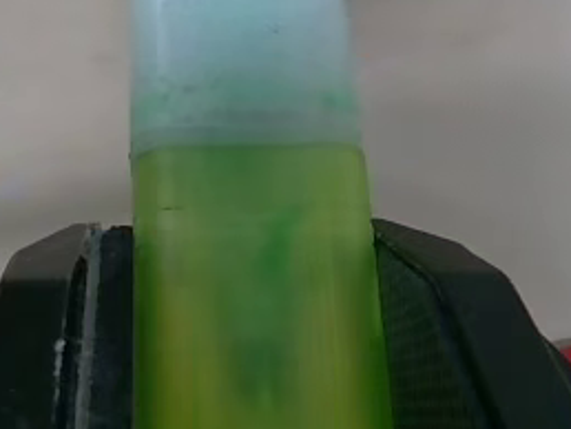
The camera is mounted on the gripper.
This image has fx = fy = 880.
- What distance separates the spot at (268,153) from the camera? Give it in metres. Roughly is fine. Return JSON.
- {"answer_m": 0.09}
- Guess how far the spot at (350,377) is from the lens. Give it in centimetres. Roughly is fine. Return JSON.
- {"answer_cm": 9}
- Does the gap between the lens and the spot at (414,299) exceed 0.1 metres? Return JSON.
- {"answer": false}
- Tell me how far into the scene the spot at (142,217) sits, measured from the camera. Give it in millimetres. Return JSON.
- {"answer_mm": 88}
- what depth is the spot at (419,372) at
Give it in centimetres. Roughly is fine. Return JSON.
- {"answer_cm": 8}
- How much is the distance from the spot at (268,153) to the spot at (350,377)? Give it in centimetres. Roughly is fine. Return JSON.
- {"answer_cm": 2}
